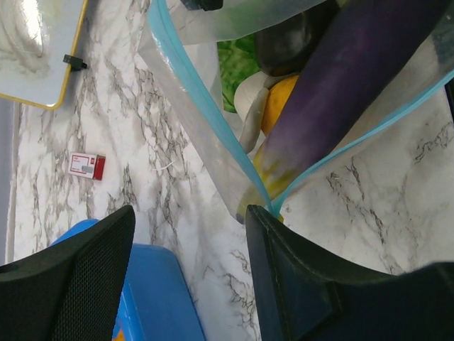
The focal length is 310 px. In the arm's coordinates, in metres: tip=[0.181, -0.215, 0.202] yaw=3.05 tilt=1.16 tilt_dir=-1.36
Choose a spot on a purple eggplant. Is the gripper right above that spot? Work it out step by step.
Purple eggplant: at (380, 28)
Going straight down, the gripper lands at: (304, 222)
Offset right in the picture ≈ 0.087 m
Offset up in the picture ≈ 0.092 m
Picture right, in the arm's axes = (cos(yaw), sin(yaw)) = (cos(3.05), sin(3.05)) = (-0.996, 0.091)
Picture up, in the arm's axes = (-sin(yaw), cos(yaw)) = (-0.091, -0.996)
Move = offset right · picture right + offset up · picture up = 0.087 · (-0.996, 0.091) + 0.092 · (-0.091, -0.996) = (-0.095, -0.084) m
Goal = tip + move = (0.181, -0.215) + (-0.095, -0.084) = (0.086, -0.299) m
Distance to move = √((-0.095)² + (-0.084)²) = 0.127 m
Lined up (within 0.02 m)? 0.127 ≥ 0.02, so no
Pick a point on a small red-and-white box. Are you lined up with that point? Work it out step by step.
Small red-and-white box: at (86, 166)
Going straight down, the gripper lands at: (304, 222)
Offset right in the picture ≈ -0.327 m
Offset up in the picture ≈ 0.093 m
Picture right, in the arm's axes = (cos(yaw), sin(yaw)) = (cos(3.05), sin(3.05)) = (-0.996, 0.091)
Picture up, in the arm's axes = (-sin(yaw), cos(yaw)) = (-0.091, -0.996)
Move = offset right · picture right + offset up · picture up = -0.327 · (-0.996, 0.091) + 0.093 · (-0.091, -0.996) = (0.317, -0.122) m
Goal = tip + move = (0.181, -0.215) + (0.317, -0.122) = (0.498, -0.337) m
Distance to move = √(0.317² + (-0.122)²) = 0.340 m
Lined up (within 0.02 m)? 0.340 ≥ 0.02, so no
